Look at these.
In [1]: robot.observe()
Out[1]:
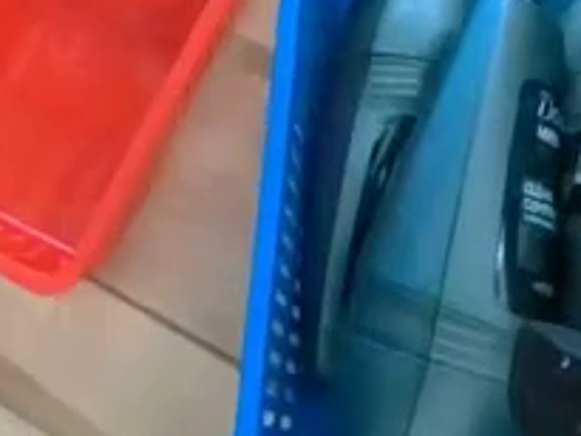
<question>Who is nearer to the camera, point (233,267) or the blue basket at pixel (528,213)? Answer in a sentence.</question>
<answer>The blue basket at pixel (528,213) sits closer.</answer>
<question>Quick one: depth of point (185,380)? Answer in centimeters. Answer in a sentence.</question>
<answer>Point (185,380) sits about 25.9 centimetres away.</answer>
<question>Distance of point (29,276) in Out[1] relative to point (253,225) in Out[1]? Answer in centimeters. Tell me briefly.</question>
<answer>About 7.9 centimetres.</answer>
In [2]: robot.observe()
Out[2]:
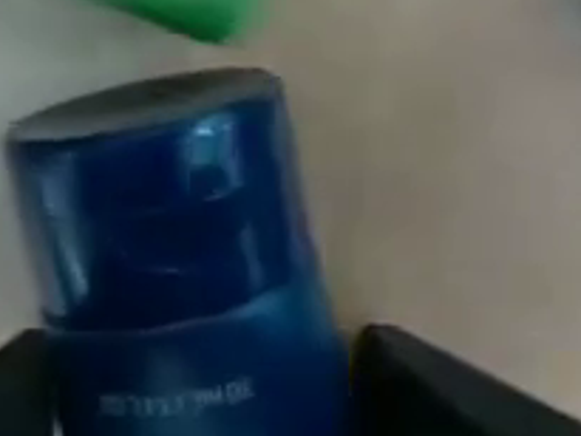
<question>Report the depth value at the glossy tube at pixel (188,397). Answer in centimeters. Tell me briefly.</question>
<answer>Maybe 8.6 centimetres.</answer>
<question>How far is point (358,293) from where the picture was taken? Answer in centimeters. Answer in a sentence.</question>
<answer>It's 11.0 centimetres away.</answer>
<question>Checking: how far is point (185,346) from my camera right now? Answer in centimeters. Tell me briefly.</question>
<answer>Around 8.6 centimetres.</answer>
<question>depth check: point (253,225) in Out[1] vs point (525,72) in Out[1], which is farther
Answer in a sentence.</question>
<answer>Point (253,225) in Out[1] is further away.</answer>
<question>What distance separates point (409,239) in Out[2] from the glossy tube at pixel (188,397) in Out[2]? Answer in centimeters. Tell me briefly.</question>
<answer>Just about 3.5 centimetres.</answer>
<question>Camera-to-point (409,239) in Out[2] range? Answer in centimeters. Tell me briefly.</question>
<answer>10.9 centimetres or so.</answer>
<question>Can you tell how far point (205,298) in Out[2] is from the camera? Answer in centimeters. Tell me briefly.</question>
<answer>Depth: 8.5 centimetres.</answer>
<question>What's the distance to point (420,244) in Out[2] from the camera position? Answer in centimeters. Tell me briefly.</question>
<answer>10.9 centimetres from the camera.</answer>
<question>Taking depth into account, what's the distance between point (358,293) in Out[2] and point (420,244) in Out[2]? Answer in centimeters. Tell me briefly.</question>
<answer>roughly 0.9 centimetres</answer>
